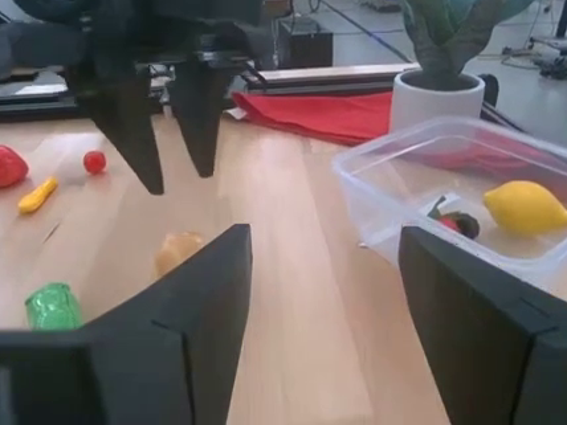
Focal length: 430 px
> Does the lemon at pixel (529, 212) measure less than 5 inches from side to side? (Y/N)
Y.
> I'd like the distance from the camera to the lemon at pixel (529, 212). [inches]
13.2 inches.
